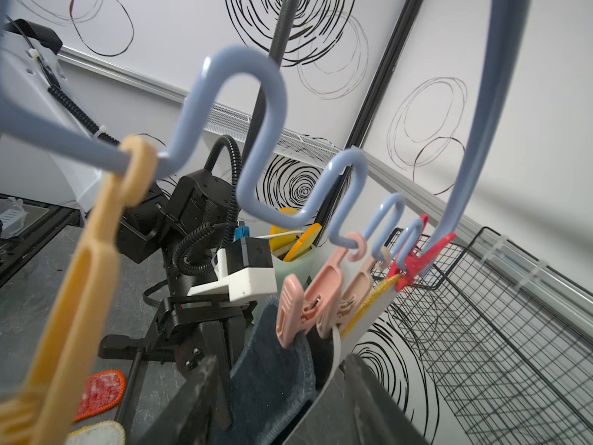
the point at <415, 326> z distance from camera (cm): 51.7
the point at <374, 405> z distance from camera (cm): 7.0
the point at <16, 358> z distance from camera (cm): 35.9
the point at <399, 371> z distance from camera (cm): 52.2
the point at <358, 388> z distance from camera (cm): 8.1
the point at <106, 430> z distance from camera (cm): 32.0
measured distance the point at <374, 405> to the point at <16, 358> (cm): 56.2
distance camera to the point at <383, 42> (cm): 69.2
